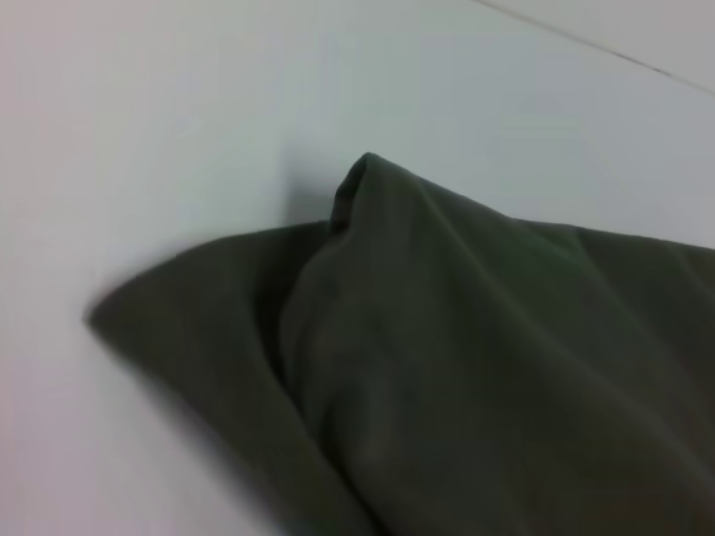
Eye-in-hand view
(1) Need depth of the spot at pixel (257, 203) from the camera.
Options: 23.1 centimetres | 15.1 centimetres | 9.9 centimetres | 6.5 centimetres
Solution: 23.1 centimetres
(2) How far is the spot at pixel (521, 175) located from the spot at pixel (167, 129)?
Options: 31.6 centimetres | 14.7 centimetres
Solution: 14.7 centimetres
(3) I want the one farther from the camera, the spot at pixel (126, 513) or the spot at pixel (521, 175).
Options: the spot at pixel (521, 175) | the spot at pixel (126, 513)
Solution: the spot at pixel (521, 175)
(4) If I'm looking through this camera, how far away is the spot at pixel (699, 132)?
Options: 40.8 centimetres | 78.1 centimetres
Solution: 40.8 centimetres
